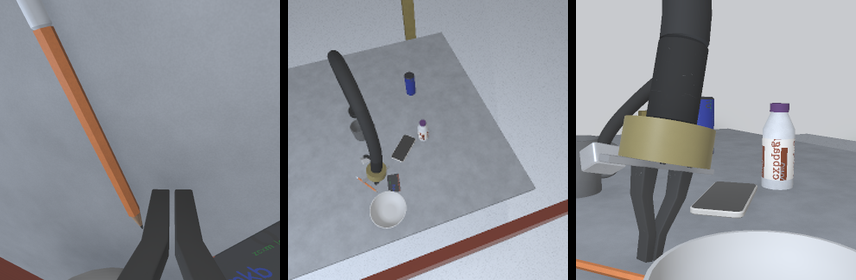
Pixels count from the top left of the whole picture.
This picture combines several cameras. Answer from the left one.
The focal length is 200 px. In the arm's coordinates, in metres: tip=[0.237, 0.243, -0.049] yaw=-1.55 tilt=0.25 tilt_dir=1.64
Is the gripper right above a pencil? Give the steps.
Pencil: at (75, 93)
Where the gripper would land: (175, 188)
Error right in the picture ≈ -0.041 m
Error up in the picture ≈ 0.051 m
Picture right, in the arm's axes = (cos(yaw), sin(yaw)) = (cos(-1.55), sin(-1.55)) = (0.021, -1.000)
Picture up, in the arm's axes = (-sin(yaw), cos(yaw)) = (1.000, 0.021)
Move = error right · picture right + error up · picture up = -0.041 · (0.021, -1.000) + 0.051 · (1.000, 0.021) = (0.050, 0.042) m
Goal = tip + move = (0.237, 0.243) + (0.050, 0.042) = (0.287, 0.285) m
Length of the move = √(0.050² + 0.042²) = 0.065 m
Lined up (within 0.02 m)? 0.065 ≥ 0.02, so no
